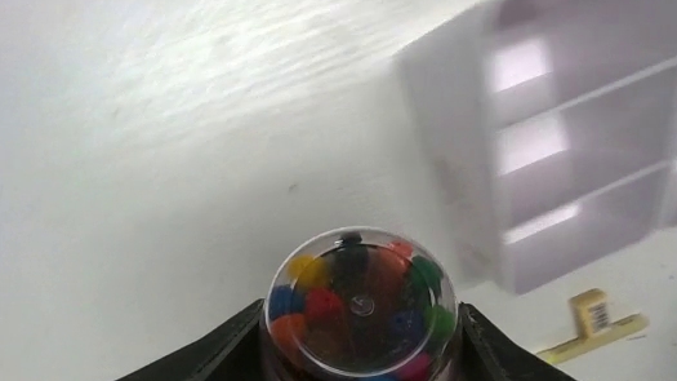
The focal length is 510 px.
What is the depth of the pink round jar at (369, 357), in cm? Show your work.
True span ≈ 4.5 cm
Edge pixels: (262, 346), (454, 367)
Span in the image = √((454 - 262)² + (367 - 346)²) = 193 px
Depth = focal length · true span / span in the image = 510 · 4.5 / 193 = 11.9 cm
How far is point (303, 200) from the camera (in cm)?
30.5
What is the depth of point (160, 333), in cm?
30.7
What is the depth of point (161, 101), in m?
0.274
